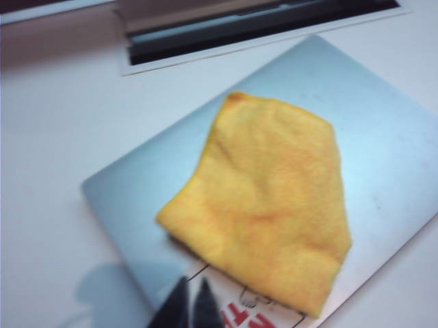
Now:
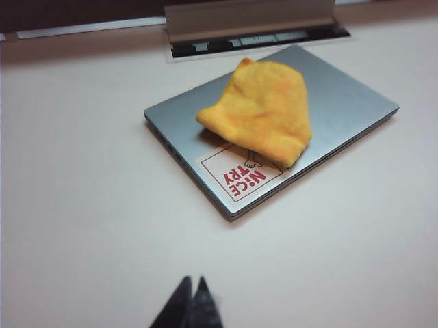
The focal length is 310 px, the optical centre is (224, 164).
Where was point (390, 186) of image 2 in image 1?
out of view
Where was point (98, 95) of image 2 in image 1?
[19, 145]
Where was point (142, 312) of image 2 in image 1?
out of view
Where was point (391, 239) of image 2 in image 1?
out of view
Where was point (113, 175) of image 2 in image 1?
[38, 310]
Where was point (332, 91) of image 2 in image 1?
[379, 128]
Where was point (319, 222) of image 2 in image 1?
out of view
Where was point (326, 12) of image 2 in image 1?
out of view
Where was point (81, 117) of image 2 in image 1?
out of view
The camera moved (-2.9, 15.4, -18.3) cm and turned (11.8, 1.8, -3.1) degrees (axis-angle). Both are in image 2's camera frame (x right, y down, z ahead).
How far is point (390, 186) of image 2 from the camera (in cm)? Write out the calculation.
Match in image 1: out of view, so can't triangulate
Estimated depth ≈ 40.2 cm
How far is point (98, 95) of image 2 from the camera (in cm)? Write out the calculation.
Match in image 1: (19, 145)
Lens distortion: small
Corrected for the turn = (19, 145) rotated by (-11.8, -1.8, 3.1) degrees = (3, 198)
Parallax in y = 198 - 95 = 103 px
Pixels from centre = 198 - 164 = 34 px
Depth = (focal length * move down - pixels from centre * move ahead) / parallax = (310 * 15.4 - 34 * (-18.3)) / 103 = (4774 - (-622.2)) / 103 = 5396.2 / 103 = 52.4 cm
